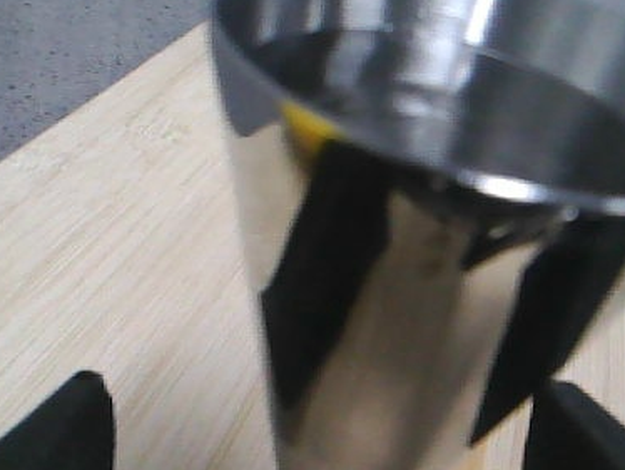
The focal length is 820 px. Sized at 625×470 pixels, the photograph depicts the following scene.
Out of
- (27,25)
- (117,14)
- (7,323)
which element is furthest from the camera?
(117,14)

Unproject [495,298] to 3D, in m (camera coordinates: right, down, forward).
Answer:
(0.013, 0.005, 0.059)

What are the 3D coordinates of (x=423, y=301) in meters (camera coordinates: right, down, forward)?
(0.008, 0.005, 0.060)

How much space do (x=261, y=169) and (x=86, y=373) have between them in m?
0.062

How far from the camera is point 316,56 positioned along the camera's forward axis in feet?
0.274

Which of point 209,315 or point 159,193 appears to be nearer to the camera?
point 209,315

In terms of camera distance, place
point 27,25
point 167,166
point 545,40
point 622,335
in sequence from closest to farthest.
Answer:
1. point 545,40
2. point 622,335
3. point 167,166
4. point 27,25

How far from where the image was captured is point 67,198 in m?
0.232

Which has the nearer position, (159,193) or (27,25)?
(159,193)

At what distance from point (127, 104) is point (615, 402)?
0.178 metres

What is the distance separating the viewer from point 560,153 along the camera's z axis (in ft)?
0.277

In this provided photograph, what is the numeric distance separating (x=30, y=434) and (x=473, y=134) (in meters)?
0.059

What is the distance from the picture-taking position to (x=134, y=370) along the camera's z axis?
0.187 metres

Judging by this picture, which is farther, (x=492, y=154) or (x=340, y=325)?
(x=492, y=154)

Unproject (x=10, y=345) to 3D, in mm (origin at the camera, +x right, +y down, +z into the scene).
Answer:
(-67, 24, 185)

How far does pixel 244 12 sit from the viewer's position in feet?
0.244

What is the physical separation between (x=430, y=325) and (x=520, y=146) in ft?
0.105

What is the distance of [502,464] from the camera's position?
0.611 ft

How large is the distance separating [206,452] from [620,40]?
123 millimetres

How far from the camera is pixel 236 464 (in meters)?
0.172

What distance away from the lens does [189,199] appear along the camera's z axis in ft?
0.798

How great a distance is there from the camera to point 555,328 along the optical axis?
6.2 cm

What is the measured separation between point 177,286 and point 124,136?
73 millimetres
